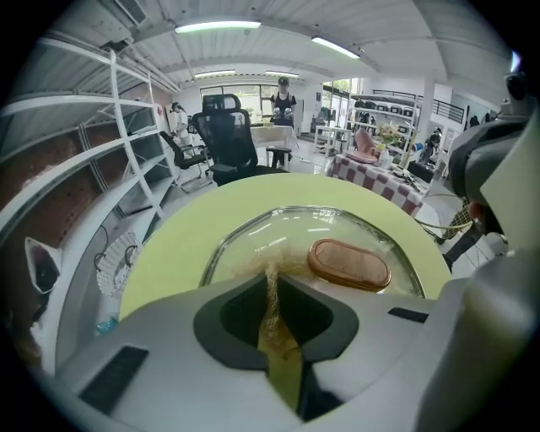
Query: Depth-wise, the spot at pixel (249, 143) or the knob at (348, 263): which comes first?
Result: knob at (348, 263)
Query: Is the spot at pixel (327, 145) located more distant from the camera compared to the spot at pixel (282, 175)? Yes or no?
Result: Yes
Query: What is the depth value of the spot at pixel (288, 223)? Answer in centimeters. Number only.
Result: 22.1
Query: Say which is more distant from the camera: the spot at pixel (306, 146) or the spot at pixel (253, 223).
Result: spot at pixel (306, 146)
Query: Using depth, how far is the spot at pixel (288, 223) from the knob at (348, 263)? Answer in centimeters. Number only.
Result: 13.9
